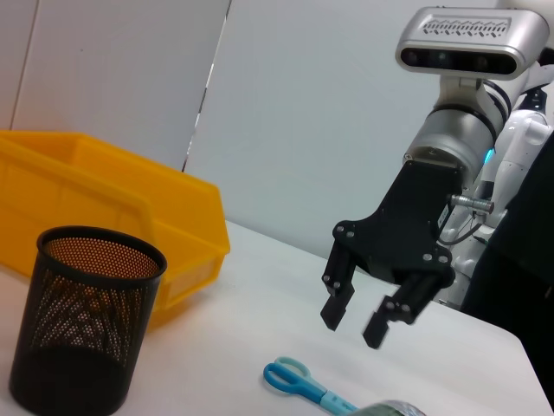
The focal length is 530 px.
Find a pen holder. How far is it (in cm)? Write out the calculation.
Position in the image: (82, 329)
Opposite edges: (23, 312), (143, 336)
Apparent size = sqrt((143 - 23)**2 + (336 - 312)**2) = 122 px
Physical size ~ 7.6 cm
Depth = focal length * physical size / apparent size = 530 * 7.6 / 122 = 33.0 cm
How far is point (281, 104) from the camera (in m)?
0.869
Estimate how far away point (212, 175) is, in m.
0.922
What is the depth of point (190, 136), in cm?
91.2
